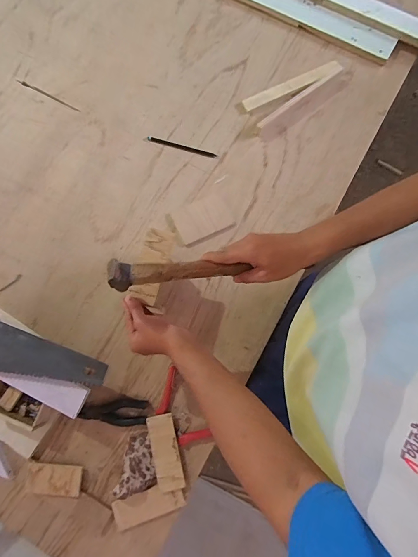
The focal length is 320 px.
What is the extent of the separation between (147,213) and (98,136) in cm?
23.1

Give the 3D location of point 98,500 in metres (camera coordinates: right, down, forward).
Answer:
(-0.208, 0.417, 0.600)

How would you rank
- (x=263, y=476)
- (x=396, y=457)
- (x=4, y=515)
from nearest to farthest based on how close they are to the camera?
(x=396, y=457), (x=263, y=476), (x=4, y=515)

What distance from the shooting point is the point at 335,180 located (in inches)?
28.88

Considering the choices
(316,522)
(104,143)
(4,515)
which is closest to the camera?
(316,522)

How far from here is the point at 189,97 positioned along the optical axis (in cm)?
76.3

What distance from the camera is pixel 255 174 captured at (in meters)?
0.719

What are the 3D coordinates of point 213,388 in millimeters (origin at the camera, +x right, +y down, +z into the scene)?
(6, 140, 409)

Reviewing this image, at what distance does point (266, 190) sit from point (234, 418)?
1.655 ft

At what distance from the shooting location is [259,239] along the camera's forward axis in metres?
0.449

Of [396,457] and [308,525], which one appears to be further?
[308,525]

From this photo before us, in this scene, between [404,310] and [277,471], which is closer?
[404,310]

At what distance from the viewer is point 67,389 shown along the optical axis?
55.8 centimetres

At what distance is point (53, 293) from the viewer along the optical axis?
0.675m

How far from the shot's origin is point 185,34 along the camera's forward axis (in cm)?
79.9

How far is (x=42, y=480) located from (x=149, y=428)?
0.724ft

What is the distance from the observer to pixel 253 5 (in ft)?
2.621

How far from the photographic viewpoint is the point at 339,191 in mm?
726

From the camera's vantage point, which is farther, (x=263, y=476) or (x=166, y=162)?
(x=166, y=162)

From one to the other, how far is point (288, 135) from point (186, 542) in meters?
1.183

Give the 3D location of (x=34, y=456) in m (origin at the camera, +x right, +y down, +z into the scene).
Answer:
(-0.341, 0.346, 0.619)

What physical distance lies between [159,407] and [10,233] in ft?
1.637

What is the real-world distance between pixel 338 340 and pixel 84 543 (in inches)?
24.11
